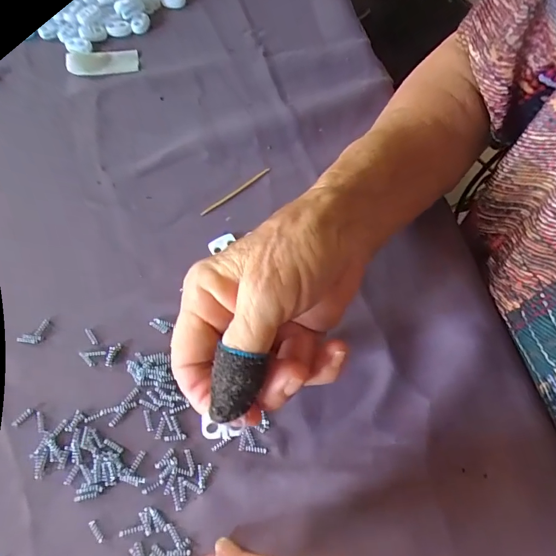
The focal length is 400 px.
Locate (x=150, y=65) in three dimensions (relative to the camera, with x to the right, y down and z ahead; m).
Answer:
(-0.106, -0.176, 0.331)

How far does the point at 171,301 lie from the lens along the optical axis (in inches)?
9.90

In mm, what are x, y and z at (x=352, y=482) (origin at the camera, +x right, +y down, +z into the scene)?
(37, 103, 201)

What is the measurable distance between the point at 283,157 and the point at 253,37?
13.2 cm

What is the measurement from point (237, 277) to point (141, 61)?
260 mm

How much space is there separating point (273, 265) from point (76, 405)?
151mm

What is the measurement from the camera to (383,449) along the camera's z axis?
209mm

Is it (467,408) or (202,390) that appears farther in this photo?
(467,408)

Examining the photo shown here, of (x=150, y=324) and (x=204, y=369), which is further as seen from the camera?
(x=150, y=324)

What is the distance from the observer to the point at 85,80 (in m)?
0.326

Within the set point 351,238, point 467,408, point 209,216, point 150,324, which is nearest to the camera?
point 351,238

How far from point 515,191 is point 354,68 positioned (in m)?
0.170

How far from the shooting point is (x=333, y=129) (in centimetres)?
30.5

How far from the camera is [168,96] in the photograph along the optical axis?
322 millimetres

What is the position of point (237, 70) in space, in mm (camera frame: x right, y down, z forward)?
(-33, -172, 330)

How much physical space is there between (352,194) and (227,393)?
0.354 feet

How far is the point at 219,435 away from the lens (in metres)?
0.168

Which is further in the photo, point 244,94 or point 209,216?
point 244,94

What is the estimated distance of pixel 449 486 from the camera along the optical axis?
0.207m

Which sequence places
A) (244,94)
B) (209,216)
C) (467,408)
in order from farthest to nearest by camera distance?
(244,94) → (209,216) → (467,408)

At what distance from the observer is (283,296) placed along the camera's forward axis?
0.533 ft

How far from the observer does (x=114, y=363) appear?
237 mm

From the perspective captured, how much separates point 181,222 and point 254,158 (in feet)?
0.238
